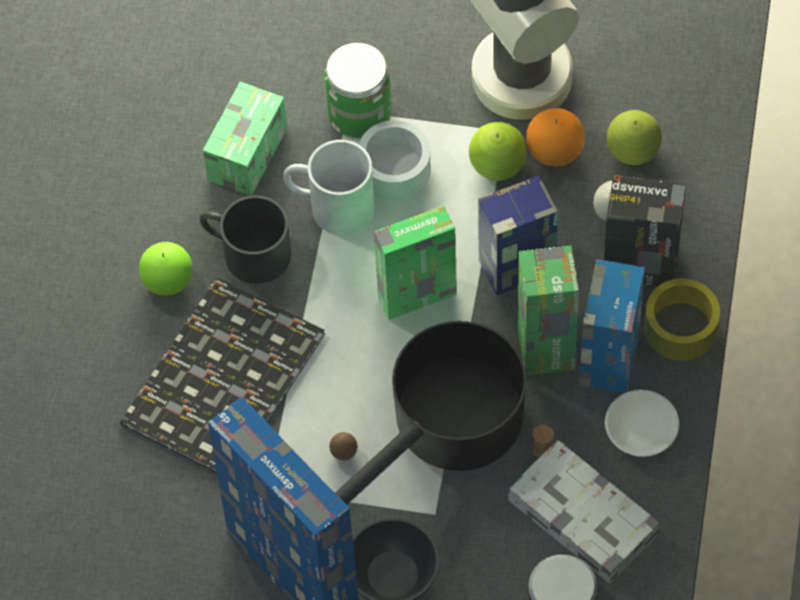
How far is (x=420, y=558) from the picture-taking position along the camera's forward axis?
390.2cm

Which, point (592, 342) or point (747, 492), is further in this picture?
point (747, 492)

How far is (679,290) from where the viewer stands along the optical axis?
4053mm

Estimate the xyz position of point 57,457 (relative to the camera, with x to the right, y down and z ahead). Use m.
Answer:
(-0.440, 0.203, 3.997)

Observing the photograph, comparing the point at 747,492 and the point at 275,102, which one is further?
the point at 747,492

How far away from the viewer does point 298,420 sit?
13.167 feet

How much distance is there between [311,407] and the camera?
4022mm

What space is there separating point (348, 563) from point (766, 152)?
5.071 feet

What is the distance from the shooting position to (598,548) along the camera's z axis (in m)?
3.876

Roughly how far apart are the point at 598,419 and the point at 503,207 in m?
0.300

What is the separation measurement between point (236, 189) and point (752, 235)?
3.583 ft

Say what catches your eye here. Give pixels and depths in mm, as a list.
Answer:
- cylinder [541, 440]: 3944 mm
- box [547, 310]: 3889 mm

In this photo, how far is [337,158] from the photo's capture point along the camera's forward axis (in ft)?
13.542

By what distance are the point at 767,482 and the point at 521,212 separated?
948 mm

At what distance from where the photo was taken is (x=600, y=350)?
3931 mm

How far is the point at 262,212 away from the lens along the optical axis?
4118 mm

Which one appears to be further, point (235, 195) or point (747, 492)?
point (747, 492)

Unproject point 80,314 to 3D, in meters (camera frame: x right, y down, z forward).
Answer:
(-0.421, 0.019, 4.098)
